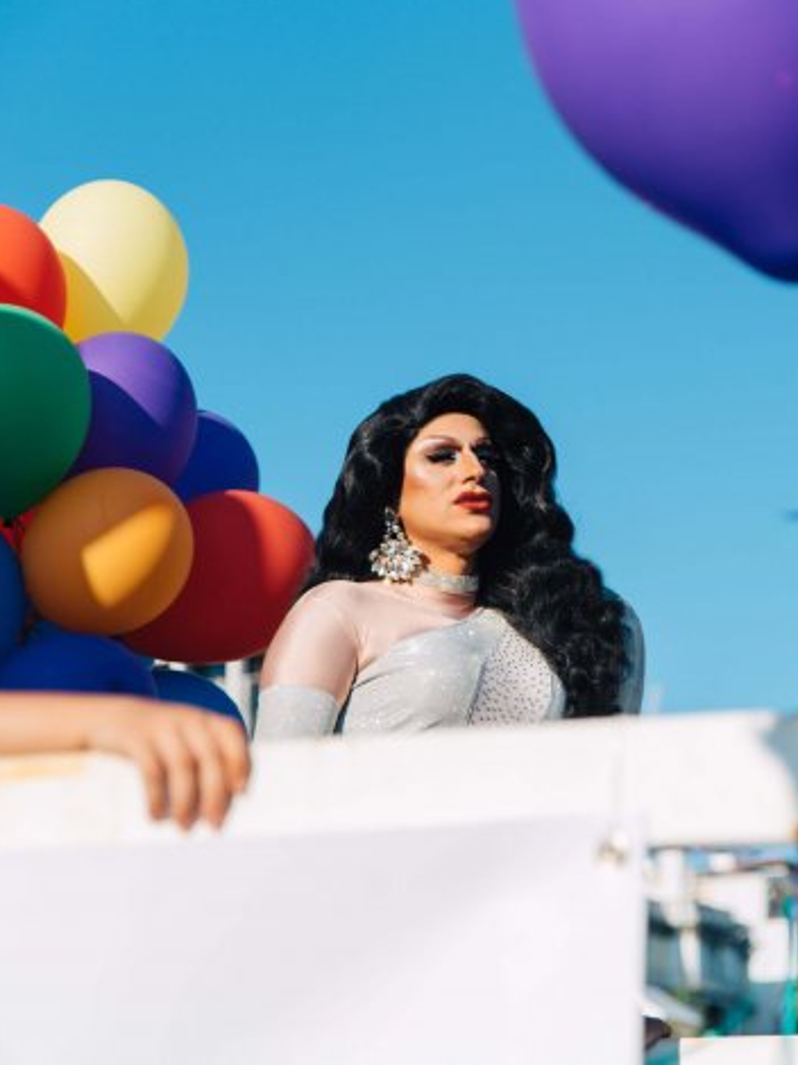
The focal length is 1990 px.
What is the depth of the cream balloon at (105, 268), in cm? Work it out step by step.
Endpoints: (113, 178), (113, 331)
True span ≈ 27.3 cm
Apparent span = 331 - 178 = 153 px
Distance from the camera = focal length * true span / apparent span = 1990 * 27.3 / 153 = 355.1 cm
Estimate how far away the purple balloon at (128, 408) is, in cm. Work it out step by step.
Endpoints: (133, 332), (134, 470)
True span ≈ 21.8 cm
Apparent span = sqrt((134 - 133)^2 + (470 - 332)^2) = 138 px
Distance from the camera = focal length * true span / apparent span = 1990 * 21.8 / 138 = 314.4 cm
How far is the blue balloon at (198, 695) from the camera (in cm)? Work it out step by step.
Endpoints: (152, 670), (244, 724)
True span ≈ 17.1 cm
Apparent span = sqrt((244 - 152)^2 + (724 - 670)^2) = 107 px
Distance from the camera = focal length * true span / apparent span = 1990 * 17.1 / 107 = 318.0 cm
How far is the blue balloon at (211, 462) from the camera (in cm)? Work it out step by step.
Endpoints: (202, 410), (202, 496)
True span ≈ 15.2 cm
Apparent span = 496 - 410 = 86 px
Distance from the camera = focal length * true span / apparent span = 1990 * 15.2 / 86 = 351.7 cm
